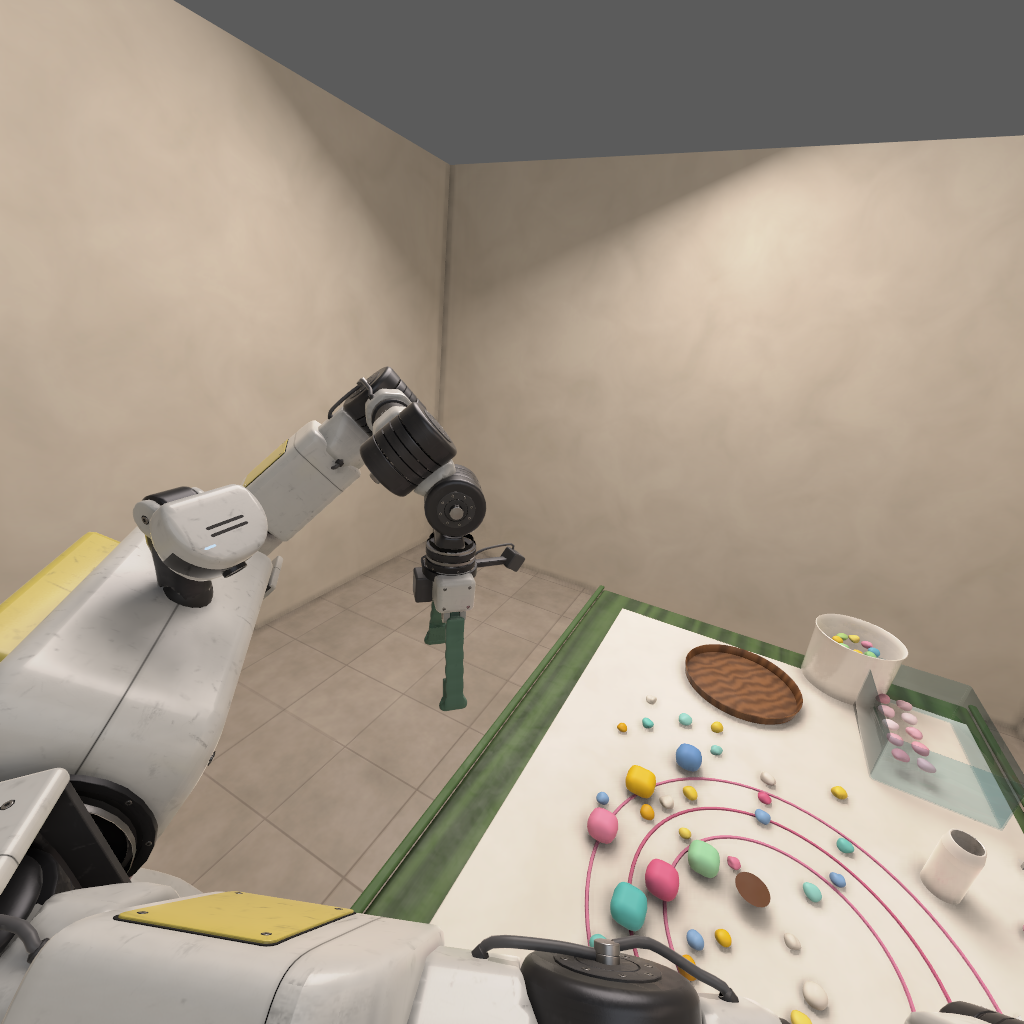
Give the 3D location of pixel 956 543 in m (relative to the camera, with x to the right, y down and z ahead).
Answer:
(2.167, 0.154, 2.346)

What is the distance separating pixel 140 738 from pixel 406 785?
1656 mm

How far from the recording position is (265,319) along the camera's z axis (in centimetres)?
219.1

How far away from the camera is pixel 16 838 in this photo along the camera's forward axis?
0.283 m

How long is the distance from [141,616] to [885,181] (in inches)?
119.20

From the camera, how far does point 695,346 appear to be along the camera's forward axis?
2642mm

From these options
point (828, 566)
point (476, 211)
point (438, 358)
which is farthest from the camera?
point (438, 358)

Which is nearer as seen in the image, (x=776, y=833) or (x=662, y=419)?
(x=776, y=833)

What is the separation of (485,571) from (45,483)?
2.347 metres

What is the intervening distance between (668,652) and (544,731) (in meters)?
0.539

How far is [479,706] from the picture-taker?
2.219 meters

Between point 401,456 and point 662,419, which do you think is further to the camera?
point 662,419

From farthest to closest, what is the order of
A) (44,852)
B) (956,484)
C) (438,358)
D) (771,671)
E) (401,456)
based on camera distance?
(438,358) > (956,484) > (771,671) > (401,456) > (44,852)

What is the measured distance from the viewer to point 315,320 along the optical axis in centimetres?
242.5

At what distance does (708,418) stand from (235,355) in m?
2.400

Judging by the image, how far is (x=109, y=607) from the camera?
45.4cm

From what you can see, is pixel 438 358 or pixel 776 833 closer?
pixel 776 833

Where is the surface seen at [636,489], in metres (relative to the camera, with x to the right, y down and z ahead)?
(0.779, -0.141, 3.012)

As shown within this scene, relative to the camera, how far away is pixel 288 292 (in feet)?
7.408

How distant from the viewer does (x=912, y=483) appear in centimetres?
236.3

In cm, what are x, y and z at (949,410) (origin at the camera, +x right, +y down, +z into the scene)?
(202.3, -46.9, 222.6)

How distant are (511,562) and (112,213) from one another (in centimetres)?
197.8

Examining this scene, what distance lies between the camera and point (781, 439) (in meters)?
2.572
